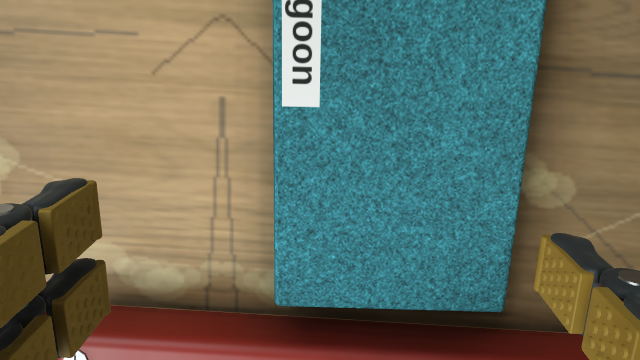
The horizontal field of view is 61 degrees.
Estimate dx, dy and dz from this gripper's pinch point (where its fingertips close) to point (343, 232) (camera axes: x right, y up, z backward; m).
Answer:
(0.013, -0.006, -0.124)

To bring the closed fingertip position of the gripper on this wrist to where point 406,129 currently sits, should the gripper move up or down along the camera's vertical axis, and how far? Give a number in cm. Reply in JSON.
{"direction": "up", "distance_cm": 4.8}

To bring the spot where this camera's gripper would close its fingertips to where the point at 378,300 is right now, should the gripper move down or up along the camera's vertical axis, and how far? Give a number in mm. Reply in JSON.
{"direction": "down", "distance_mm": 45}

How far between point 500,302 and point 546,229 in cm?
5.3

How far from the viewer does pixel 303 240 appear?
0.962 feet

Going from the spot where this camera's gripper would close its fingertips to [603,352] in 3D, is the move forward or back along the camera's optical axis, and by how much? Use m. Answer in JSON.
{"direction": "back", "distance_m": 0.041}

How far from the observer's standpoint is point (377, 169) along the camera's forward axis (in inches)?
11.04

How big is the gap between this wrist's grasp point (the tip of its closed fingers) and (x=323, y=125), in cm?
11.8

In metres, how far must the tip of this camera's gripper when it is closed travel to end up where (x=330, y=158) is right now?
0.117

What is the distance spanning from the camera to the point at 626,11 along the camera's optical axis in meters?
0.280

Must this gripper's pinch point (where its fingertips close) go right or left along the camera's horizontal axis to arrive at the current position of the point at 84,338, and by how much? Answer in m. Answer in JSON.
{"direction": "left", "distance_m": 0.068}

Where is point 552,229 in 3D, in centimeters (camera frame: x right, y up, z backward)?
(13.6, -2.9, -31.7)

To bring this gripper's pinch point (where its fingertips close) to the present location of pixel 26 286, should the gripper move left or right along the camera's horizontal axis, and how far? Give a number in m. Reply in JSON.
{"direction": "left", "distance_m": 0.069}

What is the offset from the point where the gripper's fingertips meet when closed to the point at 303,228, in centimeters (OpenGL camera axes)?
(-0.9, -0.4, -12.4)

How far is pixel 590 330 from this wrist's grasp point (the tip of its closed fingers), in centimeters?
7.6

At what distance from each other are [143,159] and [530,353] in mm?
246

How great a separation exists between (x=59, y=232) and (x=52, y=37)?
19.0 centimetres

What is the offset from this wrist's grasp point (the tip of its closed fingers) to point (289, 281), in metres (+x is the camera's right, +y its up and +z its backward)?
(-0.017, -0.034, -0.134)

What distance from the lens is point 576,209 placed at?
313 millimetres

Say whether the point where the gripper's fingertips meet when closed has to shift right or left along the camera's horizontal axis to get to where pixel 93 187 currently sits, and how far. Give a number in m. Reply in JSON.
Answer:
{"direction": "left", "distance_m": 0.066}
